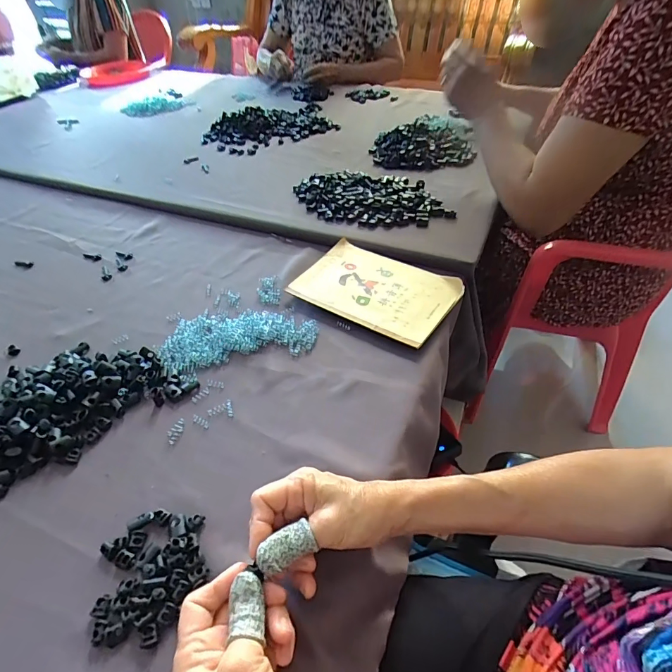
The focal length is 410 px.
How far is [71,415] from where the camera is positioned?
43.6 centimetres

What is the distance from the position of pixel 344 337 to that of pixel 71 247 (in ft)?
1.814

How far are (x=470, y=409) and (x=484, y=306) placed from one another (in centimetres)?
29.2

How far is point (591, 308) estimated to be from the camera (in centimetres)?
75.8

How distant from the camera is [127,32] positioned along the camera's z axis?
1.855m

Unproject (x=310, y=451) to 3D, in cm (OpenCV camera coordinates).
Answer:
(-2.5, 11.5, 40.6)

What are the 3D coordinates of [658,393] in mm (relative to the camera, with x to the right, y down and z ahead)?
(1242, 221, 1573)

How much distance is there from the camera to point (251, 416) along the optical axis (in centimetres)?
44.2

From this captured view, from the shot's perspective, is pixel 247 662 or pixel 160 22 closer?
pixel 247 662

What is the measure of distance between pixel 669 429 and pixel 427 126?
149.6 cm

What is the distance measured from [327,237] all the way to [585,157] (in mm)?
391

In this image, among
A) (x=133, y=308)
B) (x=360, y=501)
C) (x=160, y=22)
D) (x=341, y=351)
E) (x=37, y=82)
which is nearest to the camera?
(x=360, y=501)

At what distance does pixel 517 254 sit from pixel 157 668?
2.606 feet

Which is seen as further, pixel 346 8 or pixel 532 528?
pixel 346 8

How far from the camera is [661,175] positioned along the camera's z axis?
23.92 inches

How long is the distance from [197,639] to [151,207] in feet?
2.531

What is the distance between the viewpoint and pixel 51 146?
3.764 feet

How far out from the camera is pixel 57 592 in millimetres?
330

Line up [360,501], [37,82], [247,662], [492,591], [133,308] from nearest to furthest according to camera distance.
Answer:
1. [247,662]
2. [360,501]
3. [492,591]
4. [133,308]
5. [37,82]

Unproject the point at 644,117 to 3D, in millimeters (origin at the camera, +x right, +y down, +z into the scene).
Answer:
(404, -287, 536)

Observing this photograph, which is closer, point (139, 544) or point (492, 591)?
point (139, 544)

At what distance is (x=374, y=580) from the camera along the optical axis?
358 millimetres

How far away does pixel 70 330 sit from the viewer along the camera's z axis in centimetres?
56.1
